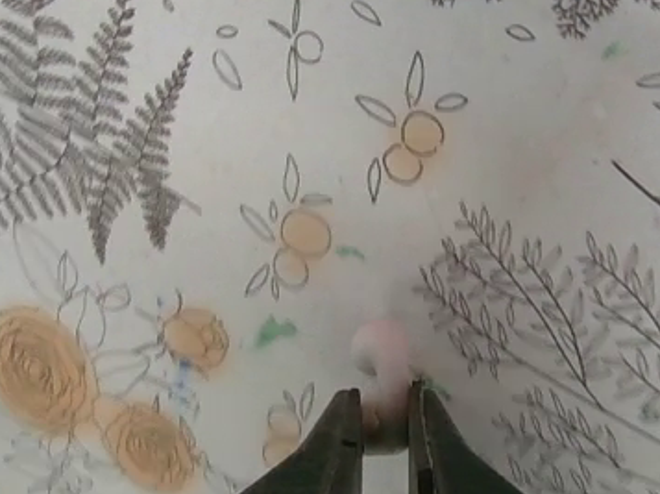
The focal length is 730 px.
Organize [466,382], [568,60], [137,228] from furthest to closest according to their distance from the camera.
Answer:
[137,228] → [466,382] → [568,60]

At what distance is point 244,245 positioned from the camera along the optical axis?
0.592 ft

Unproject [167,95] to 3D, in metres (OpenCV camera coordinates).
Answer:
(-0.038, -0.035, 0.180)

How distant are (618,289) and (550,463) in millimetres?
45

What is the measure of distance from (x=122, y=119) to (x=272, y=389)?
3.00 inches

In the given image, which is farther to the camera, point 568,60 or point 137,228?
point 137,228

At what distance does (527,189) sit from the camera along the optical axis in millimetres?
152

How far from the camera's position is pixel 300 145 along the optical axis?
0.17 metres

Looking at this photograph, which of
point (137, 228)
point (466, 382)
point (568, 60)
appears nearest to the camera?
point (568, 60)

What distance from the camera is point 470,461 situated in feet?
0.32

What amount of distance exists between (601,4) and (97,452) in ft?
0.58

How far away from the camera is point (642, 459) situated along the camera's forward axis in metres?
0.15

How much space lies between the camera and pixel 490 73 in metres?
0.15

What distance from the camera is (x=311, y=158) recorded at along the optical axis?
0.17 meters

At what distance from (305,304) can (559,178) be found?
0.07 metres

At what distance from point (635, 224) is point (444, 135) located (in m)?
0.04

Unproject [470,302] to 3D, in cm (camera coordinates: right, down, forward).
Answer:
(3.2, 1.3, 16.1)

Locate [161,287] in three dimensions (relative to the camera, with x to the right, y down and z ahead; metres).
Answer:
(-0.043, 0.011, 0.192)

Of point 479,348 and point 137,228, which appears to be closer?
point 479,348

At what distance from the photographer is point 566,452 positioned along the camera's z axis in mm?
160

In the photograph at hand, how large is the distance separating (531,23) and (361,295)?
0.07m

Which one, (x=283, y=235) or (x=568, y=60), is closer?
(x=568, y=60)

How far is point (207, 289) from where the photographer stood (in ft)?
0.61
